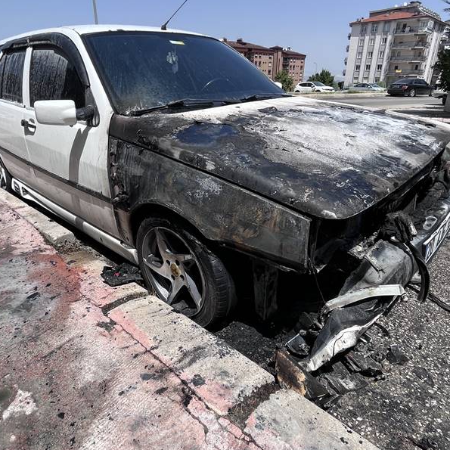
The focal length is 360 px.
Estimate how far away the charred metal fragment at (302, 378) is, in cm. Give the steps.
Edge pixels: (276, 350), (327, 397)
Actual size ≈ 29.4 cm
Apparent size = √((327 − 276)² + (397 − 350)²) = 69 px
Depth = focal length × actual size ÷ apparent size = 360 × 29.4 ÷ 69 = 153.4 cm
